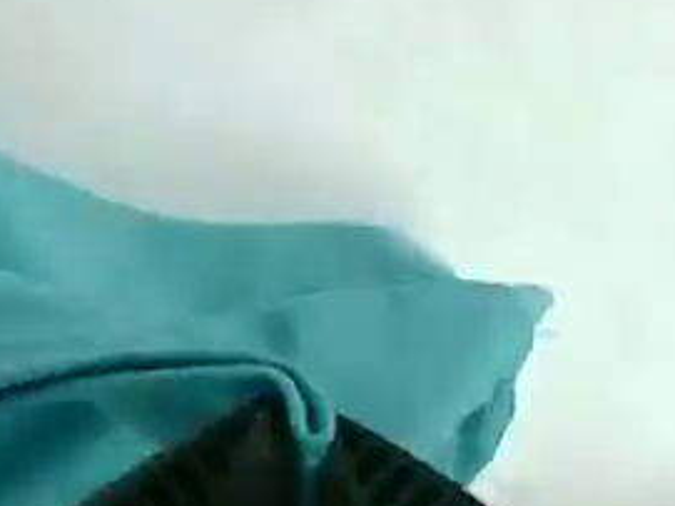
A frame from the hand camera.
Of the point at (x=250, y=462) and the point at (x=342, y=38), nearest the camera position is the point at (x=250, y=462).
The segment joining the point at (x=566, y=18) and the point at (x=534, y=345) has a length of 3.5 inches.
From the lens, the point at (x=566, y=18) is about 11.9 inches away.
